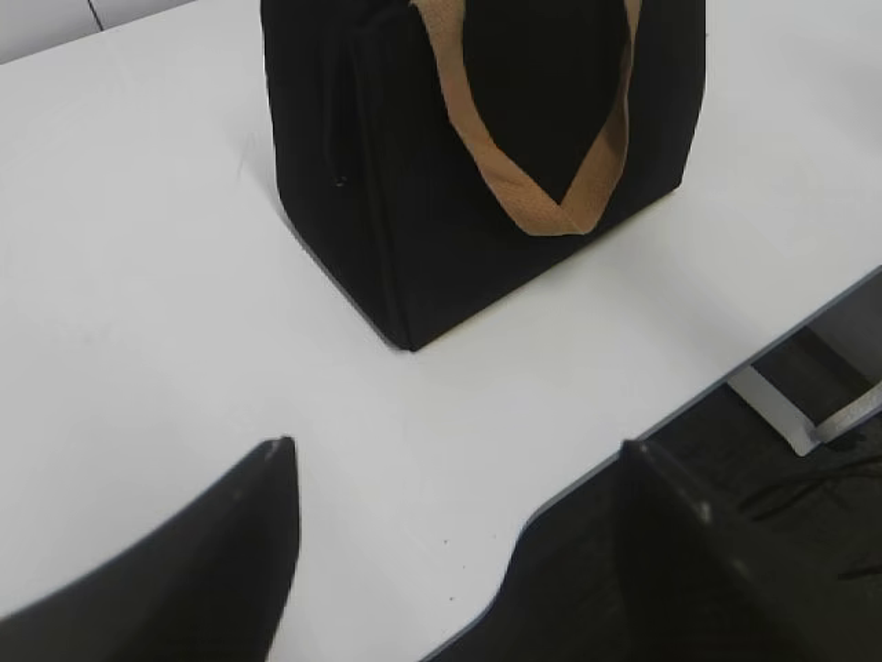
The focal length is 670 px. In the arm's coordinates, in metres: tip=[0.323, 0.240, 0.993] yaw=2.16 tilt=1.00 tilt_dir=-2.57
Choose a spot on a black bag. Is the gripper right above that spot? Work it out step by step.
Black bag: at (415, 207)
Spot straight below the gripper: below the image
Gap right in the image ~ -0.015 m
Gap up in the image ~ 0.197 m
Image right, in the arm's axes = (cos(yaw), sin(yaw)) = (cos(2.16), sin(2.16)) = (-0.556, 0.831)
Image up, in the arm's axes = (-sin(yaw), cos(yaw)) = (-0.831, -0.556)
Move = gap right * image right + gap up * image up = -0.015 * (-0.556, 0.831) + 0.197 * (-0.831, -0.556) = (-0.155, -0.122) m
Target = tip + move = (0.323, 0.240) + (-0.155, -0.122) = (0.168, 0.118) m
Distance to move = sqrt((-0.155)**2 + (-0.122)**2) = 0.197 m
Lined up (within 0.02 m)? 0.197 >= 0.02, so no
